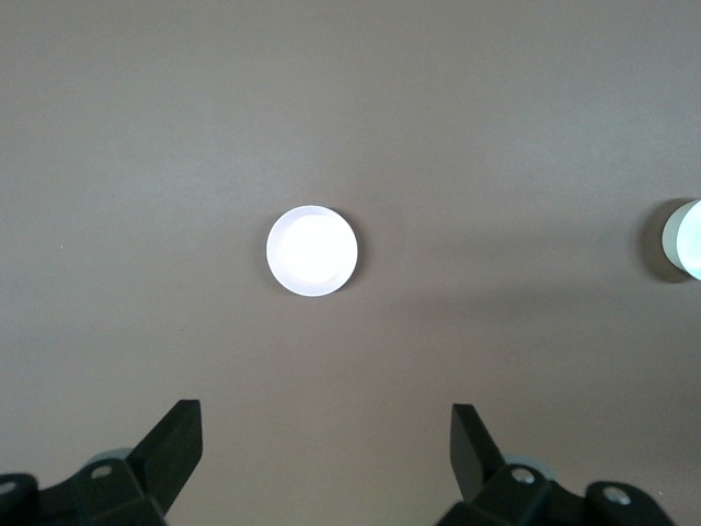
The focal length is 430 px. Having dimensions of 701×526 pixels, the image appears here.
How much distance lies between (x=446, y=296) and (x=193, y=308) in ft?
1.19

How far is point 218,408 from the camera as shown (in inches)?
24.70

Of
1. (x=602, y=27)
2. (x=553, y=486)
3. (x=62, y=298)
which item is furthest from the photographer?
(x=62, y=298)

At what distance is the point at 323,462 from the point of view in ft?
2.08

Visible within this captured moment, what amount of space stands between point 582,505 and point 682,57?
2.221ft

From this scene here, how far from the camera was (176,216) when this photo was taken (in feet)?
1.94

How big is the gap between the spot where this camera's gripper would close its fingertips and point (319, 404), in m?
0.48

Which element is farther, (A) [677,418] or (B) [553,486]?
(A) [677,418]

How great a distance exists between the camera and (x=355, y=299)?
60.4cm

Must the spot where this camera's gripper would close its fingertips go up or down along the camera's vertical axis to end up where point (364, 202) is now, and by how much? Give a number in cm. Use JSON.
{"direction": "up", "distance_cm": 15.3}

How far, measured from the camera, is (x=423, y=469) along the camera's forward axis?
2.077 ft

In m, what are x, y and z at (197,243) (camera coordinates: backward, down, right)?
(-0.597, -0.034, -0.220)

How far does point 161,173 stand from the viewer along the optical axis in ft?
1.92

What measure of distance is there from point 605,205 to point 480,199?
172mm

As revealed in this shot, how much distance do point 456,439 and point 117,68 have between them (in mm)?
642

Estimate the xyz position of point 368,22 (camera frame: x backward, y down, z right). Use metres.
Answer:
(-0.555, -0.323, 0.019)

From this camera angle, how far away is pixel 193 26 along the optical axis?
1.836 ft

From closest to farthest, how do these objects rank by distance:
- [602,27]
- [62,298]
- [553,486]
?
[553,486] → [602,27] → [62,298]

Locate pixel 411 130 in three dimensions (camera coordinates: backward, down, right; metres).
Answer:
(-0.572, -0.185, 0.077)

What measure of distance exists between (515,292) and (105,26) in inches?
26.12

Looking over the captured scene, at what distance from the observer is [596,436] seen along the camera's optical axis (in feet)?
2.03

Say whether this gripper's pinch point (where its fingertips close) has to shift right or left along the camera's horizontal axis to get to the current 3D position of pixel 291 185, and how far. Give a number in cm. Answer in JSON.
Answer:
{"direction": "left", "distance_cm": 7.5}

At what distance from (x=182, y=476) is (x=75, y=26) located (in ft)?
2.16

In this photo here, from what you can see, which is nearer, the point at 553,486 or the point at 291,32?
the point at 553,486

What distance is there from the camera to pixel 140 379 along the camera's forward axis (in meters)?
0.62

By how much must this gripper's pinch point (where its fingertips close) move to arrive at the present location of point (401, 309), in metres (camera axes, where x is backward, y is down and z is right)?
(-0.440, -0.003, 0.078)
